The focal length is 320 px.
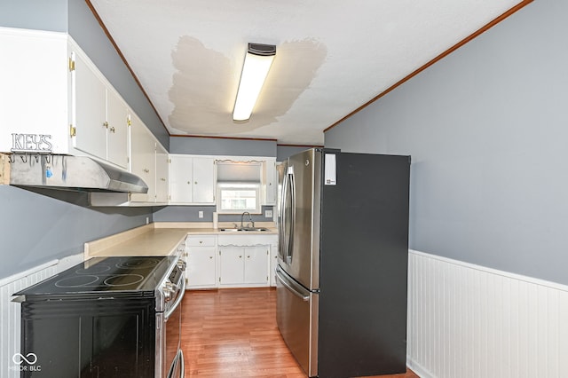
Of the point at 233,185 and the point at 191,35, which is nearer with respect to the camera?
the point at 191,35

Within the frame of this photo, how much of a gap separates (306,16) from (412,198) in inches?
66.9

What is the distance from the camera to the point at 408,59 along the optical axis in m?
2.54

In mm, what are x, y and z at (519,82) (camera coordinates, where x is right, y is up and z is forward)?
(1341, 609, 1842)

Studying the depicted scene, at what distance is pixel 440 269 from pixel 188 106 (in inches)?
121

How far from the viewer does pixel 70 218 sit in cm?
217

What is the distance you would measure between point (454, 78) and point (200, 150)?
410cm

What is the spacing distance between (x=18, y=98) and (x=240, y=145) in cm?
420

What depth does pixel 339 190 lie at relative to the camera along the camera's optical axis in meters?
2.50

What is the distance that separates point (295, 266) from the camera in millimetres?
2812

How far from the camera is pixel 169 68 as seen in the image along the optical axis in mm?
2693

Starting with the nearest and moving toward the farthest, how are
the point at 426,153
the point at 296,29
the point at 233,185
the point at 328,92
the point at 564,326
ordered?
the point at 564,326 → the point at 296,29 → the point at 426,153 → the point at 328,92 → the point at 233,185

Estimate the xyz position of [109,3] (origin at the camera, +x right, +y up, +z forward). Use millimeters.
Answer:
(-981, 1041, 1820)

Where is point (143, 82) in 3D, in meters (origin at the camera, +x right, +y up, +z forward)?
(-1.30, 0.99, 2.99)

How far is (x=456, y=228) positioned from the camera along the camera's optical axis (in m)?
2.28

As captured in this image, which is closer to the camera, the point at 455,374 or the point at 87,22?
the point at 87,22

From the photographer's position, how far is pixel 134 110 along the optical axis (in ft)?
9.51

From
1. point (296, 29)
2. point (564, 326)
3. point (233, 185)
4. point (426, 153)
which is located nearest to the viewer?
point (564, 326)

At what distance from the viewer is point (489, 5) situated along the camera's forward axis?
184 centimetres

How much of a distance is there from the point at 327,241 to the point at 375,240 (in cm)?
41

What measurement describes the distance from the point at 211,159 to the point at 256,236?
4.95 feet

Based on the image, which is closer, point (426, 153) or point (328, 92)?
point (426, 153)

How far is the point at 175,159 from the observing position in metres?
5.27
